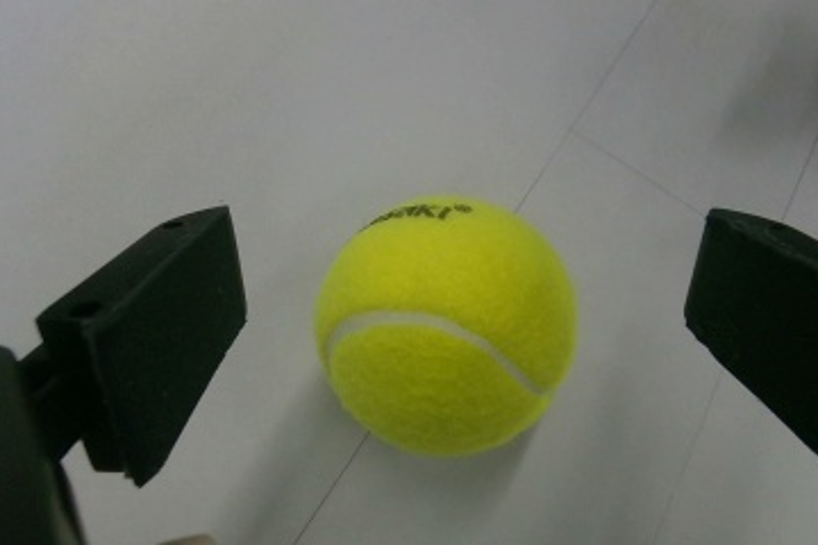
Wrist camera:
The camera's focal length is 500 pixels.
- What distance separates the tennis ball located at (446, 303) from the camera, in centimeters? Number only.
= 10.1
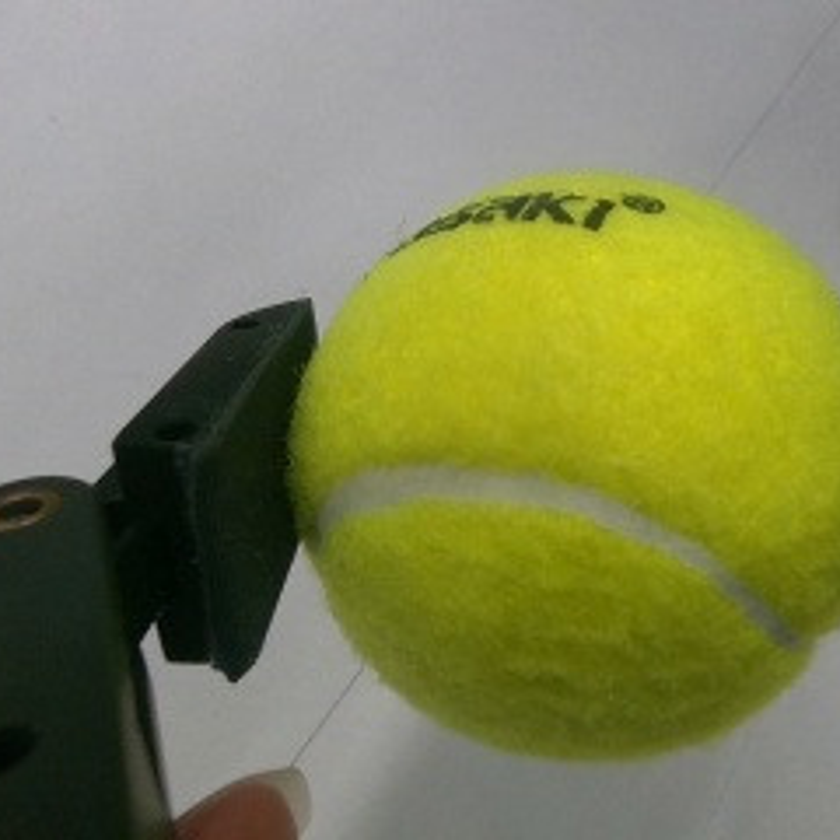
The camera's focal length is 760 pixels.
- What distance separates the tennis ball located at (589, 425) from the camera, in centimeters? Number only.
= 7.0
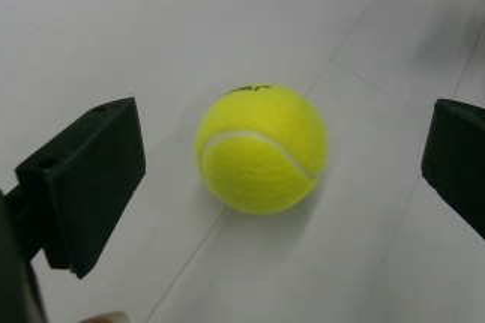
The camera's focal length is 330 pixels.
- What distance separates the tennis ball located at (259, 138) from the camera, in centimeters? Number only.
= 14.1
